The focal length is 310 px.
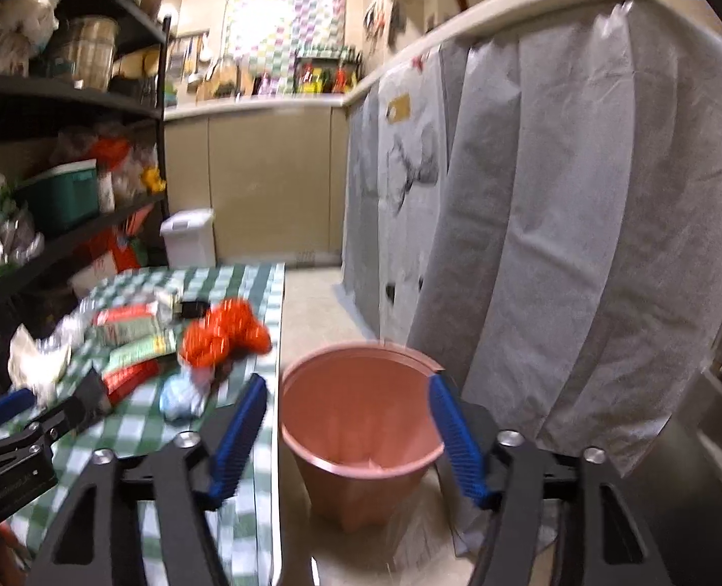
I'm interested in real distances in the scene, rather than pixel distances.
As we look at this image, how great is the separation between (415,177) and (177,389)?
0.557 m

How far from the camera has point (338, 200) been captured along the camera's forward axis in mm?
1391

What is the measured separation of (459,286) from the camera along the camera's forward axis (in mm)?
444

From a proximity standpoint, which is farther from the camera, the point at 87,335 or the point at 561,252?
the point at 87,335

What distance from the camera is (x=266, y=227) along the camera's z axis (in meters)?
1.374

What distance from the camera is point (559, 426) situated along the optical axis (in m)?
0.254

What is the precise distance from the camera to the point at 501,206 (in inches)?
14.78

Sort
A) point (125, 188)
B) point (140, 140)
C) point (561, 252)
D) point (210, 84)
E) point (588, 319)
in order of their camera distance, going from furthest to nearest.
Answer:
point (210, 84) > point (140, 140) > point (125, 188) > point (561, 252) > point (588, 319)

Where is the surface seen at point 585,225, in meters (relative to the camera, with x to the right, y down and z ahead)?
(0.214, -0.065, 0.235)

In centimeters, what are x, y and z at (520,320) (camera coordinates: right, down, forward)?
(19.5, 3.3, 34.4)

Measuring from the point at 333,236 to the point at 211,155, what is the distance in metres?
0.687

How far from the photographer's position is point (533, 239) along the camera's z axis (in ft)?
1.057

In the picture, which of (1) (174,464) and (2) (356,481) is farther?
(2) (356,481)

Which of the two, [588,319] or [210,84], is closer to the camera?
[588,319]

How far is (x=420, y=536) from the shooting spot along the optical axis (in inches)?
16.89

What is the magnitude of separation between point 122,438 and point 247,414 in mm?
292

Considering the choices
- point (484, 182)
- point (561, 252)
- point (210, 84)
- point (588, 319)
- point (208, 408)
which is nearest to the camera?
point (588, 319)

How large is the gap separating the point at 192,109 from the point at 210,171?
30.7 centimetres

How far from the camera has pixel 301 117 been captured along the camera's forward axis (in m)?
1.185

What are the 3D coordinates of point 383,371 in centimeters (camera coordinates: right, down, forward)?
(3.7, 13.0, 50.5)

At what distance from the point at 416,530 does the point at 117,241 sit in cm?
118.8

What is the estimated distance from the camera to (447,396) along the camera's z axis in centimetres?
10.2

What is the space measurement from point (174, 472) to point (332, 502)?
38.5cm
